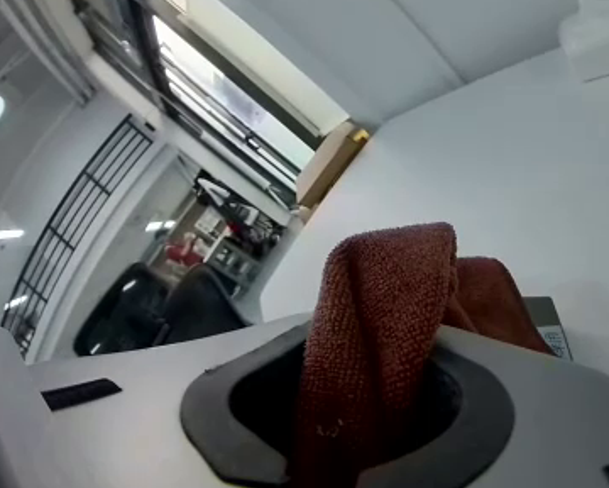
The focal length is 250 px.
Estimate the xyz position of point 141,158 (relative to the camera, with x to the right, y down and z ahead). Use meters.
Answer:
(-2.935, -1.367, 4.072)

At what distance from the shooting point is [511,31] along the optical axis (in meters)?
0.241

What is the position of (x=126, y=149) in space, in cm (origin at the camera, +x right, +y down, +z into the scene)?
(-328.5, -152.0, 404.8)

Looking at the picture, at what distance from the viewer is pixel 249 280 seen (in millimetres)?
3929

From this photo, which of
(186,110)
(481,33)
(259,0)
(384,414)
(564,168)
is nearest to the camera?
(384,414)

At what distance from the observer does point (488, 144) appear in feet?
0.815

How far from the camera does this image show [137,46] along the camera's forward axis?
68.65 inches

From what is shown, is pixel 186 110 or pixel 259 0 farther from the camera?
pixel 186 110

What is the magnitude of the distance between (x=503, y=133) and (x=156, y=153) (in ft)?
16.528

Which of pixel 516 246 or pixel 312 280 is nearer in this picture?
pixel 516 246

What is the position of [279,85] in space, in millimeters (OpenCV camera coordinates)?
(-179, -951, 1375)

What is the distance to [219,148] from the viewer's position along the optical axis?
336.5 centimetres

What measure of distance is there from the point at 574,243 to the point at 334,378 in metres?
0.187

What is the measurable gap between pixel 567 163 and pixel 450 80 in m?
0.398

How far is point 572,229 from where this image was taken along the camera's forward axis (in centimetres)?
12.6

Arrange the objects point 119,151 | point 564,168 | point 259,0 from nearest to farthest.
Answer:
point 564,168, point 259,0, point 119,151

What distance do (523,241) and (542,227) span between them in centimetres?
1.9

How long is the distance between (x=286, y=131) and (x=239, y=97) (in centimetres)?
45.5

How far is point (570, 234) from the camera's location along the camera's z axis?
5.00 inches

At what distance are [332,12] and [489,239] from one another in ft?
1.906

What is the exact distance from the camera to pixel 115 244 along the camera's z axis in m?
4.475

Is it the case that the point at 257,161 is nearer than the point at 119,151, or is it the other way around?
the point at 257,161

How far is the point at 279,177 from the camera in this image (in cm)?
283.7
